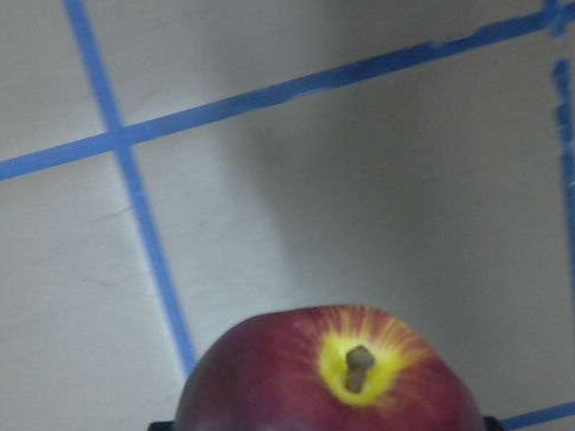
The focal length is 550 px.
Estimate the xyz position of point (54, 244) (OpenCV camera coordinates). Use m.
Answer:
(-0.135, 0.017, 0.314)

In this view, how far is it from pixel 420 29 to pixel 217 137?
4.74 inches

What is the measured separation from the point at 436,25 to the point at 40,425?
339 millimetres

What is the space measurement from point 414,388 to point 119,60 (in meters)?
0.230

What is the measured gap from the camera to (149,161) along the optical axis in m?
0.304

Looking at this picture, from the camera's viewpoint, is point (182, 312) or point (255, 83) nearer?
point (255, 83)

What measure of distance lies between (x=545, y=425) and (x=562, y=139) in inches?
7.48

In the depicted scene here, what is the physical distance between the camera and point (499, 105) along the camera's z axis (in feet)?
0.989

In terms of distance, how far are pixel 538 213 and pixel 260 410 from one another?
25.2 cm

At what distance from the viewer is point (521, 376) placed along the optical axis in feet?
1.140

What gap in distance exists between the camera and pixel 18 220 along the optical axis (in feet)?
1.016

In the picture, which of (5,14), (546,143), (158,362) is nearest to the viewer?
(5,14)

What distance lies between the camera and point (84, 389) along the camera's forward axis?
34.1 cm

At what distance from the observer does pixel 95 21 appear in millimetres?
282

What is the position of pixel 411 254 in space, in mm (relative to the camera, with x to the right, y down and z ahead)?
(74, 23, 324)

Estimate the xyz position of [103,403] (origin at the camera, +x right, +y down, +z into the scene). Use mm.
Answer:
(-118, 120, 344)

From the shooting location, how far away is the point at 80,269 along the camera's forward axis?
319 mm

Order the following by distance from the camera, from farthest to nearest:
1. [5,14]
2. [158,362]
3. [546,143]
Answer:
[158,362] > [546,143] > [5,14]

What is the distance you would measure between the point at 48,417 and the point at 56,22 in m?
0.240

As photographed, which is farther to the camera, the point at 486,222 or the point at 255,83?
the point at 486,222

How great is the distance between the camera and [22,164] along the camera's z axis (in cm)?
30.0

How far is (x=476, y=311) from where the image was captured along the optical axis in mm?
335
